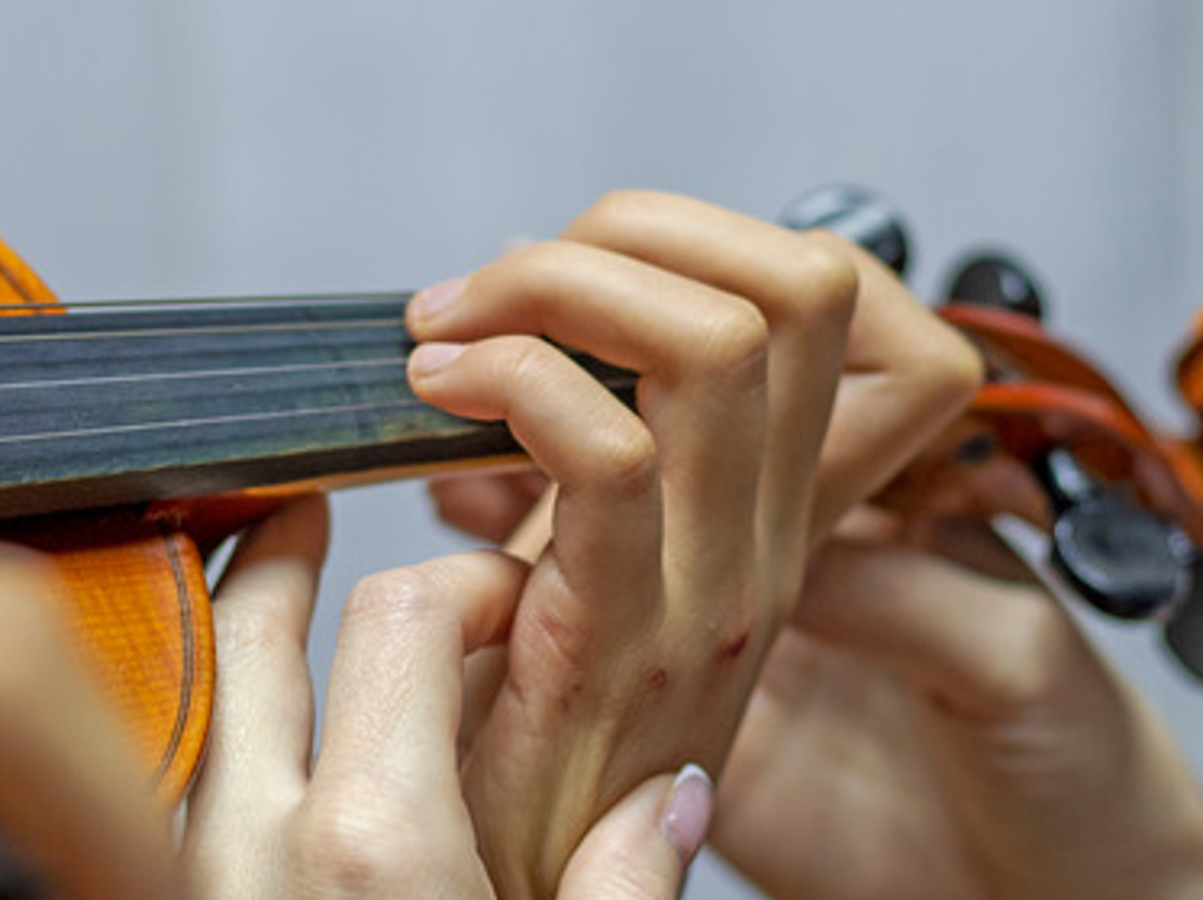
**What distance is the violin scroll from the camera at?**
~450 millimeters.

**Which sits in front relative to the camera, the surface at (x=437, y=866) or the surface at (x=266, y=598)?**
The surface at (x=437, y=866).

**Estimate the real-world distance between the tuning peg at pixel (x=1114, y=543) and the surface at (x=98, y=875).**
~263 millimeters.

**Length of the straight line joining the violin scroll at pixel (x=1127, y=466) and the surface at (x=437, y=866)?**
~190 millimeters.

